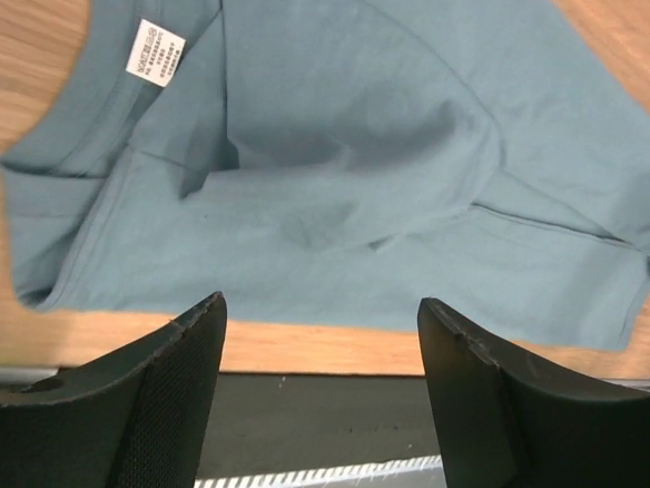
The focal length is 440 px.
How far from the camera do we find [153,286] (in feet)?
0.870

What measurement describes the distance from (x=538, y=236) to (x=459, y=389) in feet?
1.123

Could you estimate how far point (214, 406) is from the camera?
324mm

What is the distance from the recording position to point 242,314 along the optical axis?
0.990 feet

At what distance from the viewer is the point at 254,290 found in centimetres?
29.7

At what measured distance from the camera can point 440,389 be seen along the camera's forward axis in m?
0.119

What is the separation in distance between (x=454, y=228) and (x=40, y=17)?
28.9 centimetres

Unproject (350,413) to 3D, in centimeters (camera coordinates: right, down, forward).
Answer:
(2.3, 15.5, 39.6)

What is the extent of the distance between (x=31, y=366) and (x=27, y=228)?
3.50 inches

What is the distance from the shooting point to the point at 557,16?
303mm

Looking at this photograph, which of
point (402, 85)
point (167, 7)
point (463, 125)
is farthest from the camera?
point (463, 125)

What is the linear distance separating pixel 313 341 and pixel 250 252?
99 mm

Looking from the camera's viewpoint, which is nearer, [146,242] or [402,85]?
[146,242]

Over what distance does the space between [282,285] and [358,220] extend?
0.072 metres

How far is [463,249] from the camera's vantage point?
1.194 ft

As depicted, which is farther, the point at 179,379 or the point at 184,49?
the point at 184,49

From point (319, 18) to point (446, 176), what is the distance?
13.3 centimetres

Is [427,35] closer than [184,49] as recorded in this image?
No

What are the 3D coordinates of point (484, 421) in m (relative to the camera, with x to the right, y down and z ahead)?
(0.032, 0.036, 0.087)

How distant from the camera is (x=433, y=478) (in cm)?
52.7

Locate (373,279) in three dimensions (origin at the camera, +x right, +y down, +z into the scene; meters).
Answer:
(0.037, 0.027, 0.337)

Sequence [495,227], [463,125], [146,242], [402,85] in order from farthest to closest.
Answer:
[495,227], [463,125], [402,85], [146,242]

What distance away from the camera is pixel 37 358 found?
0.255 metres
